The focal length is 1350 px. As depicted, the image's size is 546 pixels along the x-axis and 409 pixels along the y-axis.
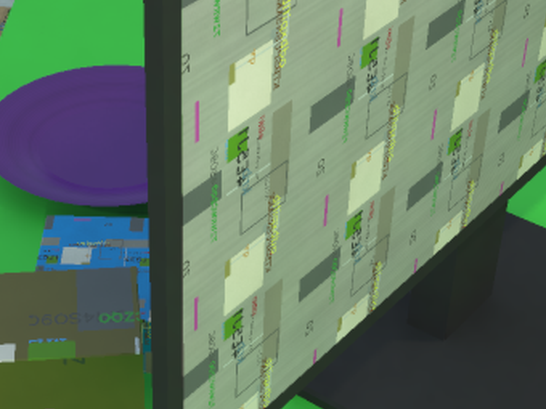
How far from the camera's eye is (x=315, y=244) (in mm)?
575

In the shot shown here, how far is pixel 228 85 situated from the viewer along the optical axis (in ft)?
1.55

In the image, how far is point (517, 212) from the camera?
90.7cm

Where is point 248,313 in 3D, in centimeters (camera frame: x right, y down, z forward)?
(-1.0, 4.4, 54.9)

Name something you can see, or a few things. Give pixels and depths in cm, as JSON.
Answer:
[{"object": "plate", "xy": [74, 137], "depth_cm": 95.5}, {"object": "monitor", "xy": [400, 127], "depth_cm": 60.0}, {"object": "box", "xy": [15, 372], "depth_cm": 65.9}]

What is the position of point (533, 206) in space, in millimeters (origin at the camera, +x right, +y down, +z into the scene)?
(173, 1, 914)

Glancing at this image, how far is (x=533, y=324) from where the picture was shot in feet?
2.62

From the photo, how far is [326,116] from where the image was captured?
21.23 inches

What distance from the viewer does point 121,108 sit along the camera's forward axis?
0.99m

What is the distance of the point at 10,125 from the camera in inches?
37.33

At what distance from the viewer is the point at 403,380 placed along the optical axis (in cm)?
75.6
